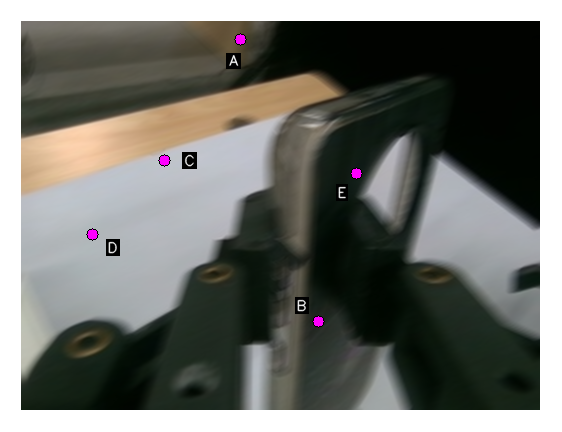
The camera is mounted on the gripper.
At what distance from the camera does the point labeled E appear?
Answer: 8.5 centimetres
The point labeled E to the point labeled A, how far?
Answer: 200.4 centimetres
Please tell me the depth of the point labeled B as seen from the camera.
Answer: 9.4 centimetres
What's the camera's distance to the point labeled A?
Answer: 184.8 centimetres
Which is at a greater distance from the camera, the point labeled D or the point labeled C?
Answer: The point labeled C
